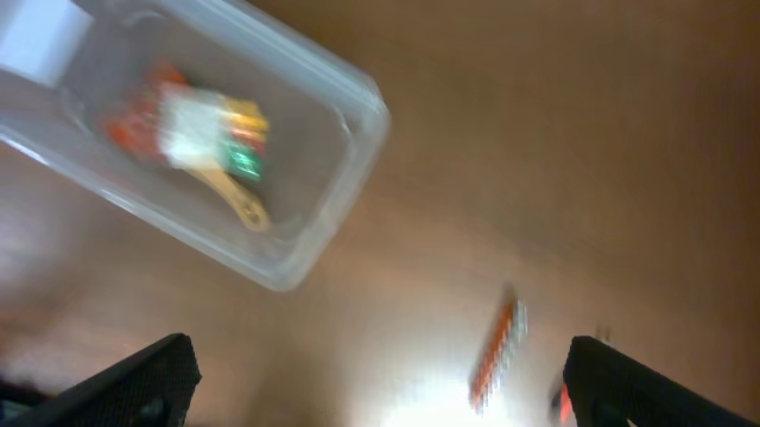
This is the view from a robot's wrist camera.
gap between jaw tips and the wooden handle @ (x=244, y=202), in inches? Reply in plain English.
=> The wooden handle @ (x=244, y=202) sits 13.5 inches from the gripper's fingertips.
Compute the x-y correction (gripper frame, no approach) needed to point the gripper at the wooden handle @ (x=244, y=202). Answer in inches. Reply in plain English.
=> Aligning the claw with the wooden handle @ (x=244, y=202) in the gripper's own frame takes 5.6 inches left and 3.4 inches down.
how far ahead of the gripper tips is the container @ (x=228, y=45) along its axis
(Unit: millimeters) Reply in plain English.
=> The forward distance from the fingertips along the approach axis to the container @ (x=228, y=45) is 357 millimeters.
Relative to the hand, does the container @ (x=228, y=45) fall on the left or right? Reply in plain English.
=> To bring the tool in line with the container @ (x=228, y=45), nudge it left.
